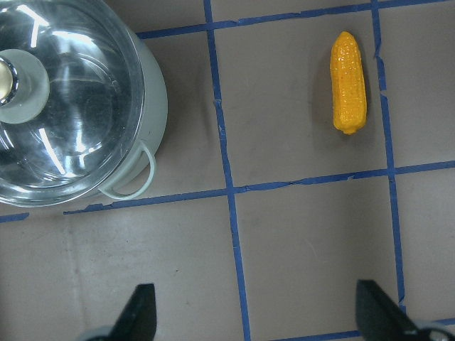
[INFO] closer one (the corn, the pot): the pot
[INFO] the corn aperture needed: 4.3 centimetres
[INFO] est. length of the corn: 13.9 centimetres
